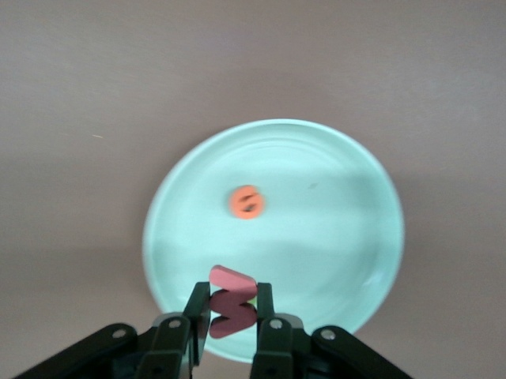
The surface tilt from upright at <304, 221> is 89 deg.
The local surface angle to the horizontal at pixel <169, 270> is 42 deg.
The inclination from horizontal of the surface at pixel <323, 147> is 34 deg.
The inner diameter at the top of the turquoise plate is 18.6 centimeters.
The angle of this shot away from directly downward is 12 deg.
